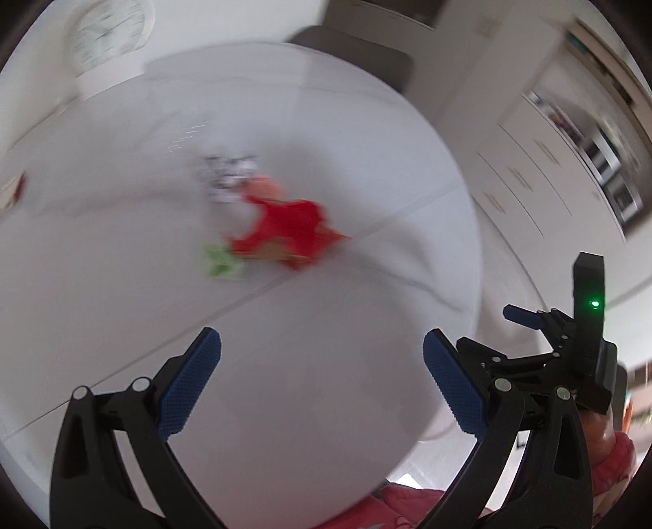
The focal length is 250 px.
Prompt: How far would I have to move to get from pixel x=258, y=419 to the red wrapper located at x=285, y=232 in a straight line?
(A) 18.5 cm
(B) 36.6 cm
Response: A

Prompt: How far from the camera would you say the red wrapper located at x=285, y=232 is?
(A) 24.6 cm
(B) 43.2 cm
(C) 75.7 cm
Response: A

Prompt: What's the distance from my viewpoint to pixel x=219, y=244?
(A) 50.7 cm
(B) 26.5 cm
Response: B

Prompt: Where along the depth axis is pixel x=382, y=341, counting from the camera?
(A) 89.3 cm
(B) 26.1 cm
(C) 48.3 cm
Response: B

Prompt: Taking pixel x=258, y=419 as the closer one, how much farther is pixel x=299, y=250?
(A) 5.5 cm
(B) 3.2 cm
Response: A

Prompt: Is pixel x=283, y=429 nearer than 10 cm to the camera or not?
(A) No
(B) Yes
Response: A

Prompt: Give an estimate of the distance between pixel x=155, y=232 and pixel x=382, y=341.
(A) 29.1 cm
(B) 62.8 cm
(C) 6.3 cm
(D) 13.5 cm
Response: A

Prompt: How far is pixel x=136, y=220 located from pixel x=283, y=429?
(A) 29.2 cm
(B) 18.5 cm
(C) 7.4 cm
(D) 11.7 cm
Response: A

